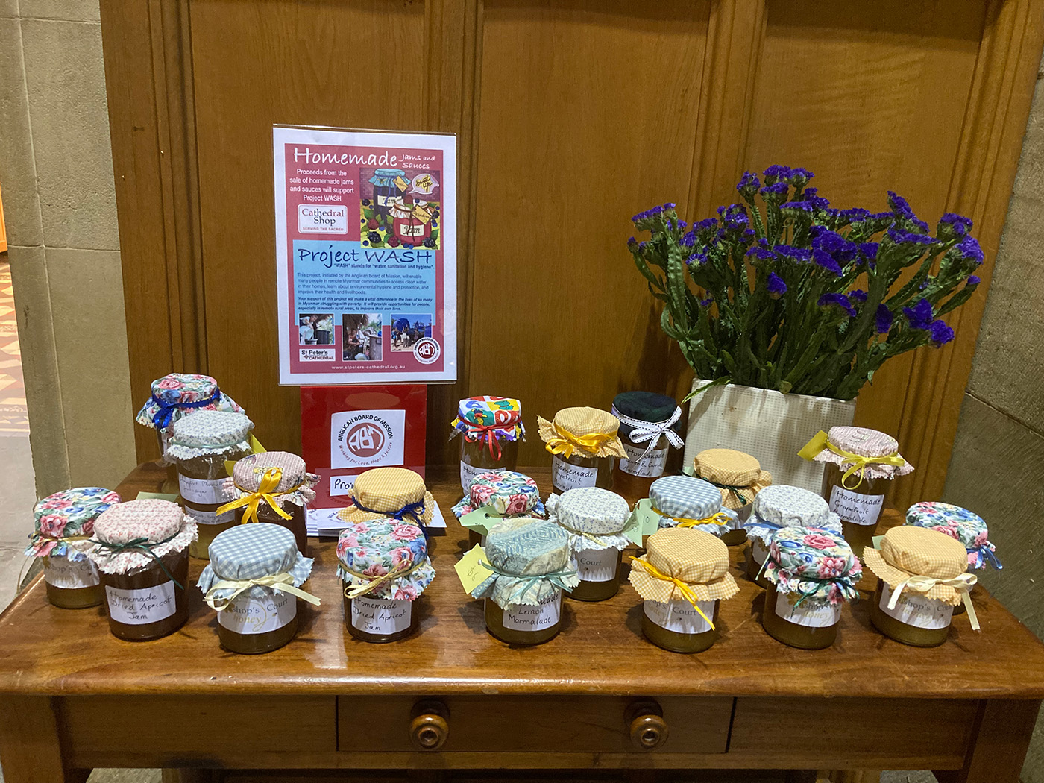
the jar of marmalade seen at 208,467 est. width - 8 centimetres.
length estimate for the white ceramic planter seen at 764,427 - 18 centimetres.
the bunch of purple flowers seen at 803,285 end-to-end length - 36 centimetres.
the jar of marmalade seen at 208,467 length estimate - 14 centimetres.
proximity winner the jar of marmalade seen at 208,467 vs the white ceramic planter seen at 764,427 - The jar of marmalade.
